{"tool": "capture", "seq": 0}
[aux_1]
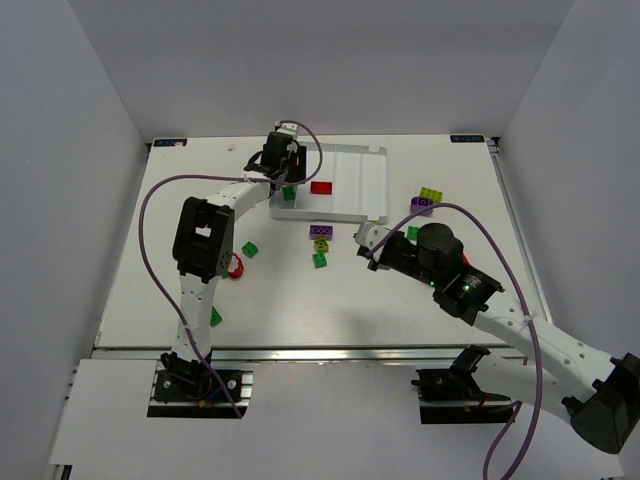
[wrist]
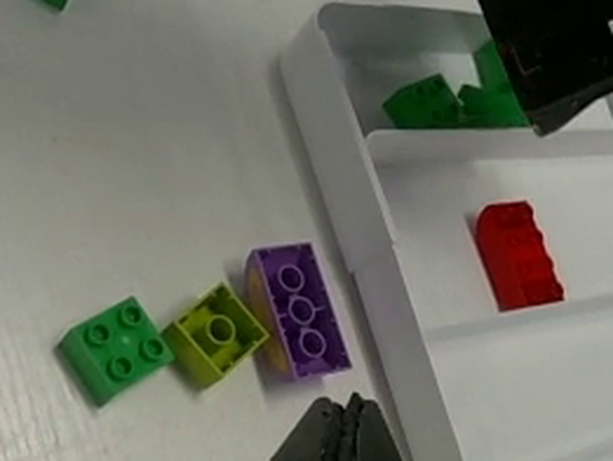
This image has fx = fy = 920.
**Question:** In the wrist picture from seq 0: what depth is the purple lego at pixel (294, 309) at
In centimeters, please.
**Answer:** 43.0 cm, roughly.

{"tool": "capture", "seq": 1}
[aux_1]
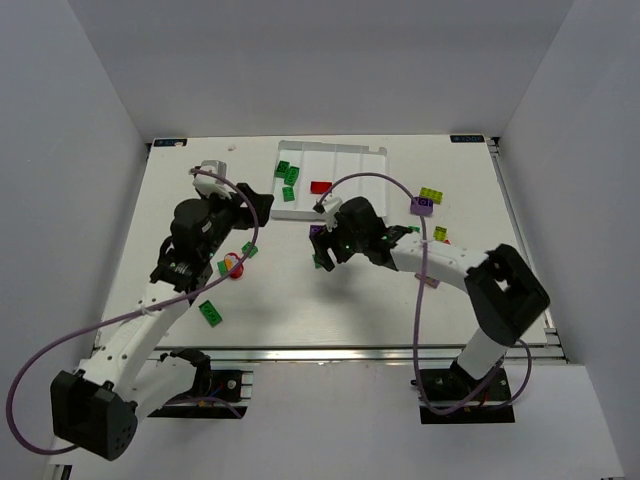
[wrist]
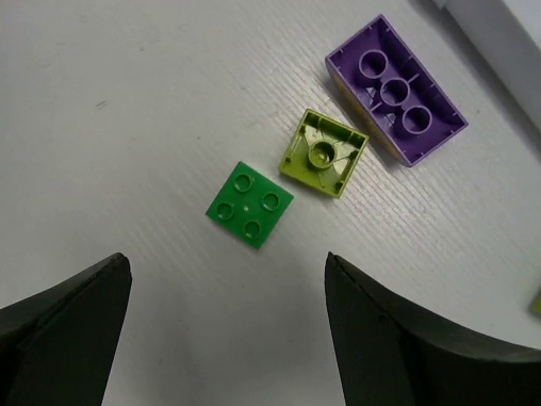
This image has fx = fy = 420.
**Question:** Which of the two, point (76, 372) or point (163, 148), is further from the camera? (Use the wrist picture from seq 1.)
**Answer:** Point (163, 148), it's more distant.

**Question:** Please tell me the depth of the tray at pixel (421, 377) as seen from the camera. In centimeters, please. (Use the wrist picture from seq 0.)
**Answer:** That's 42.9 cm.

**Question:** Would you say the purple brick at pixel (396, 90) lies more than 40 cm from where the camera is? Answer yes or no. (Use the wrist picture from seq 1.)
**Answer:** no

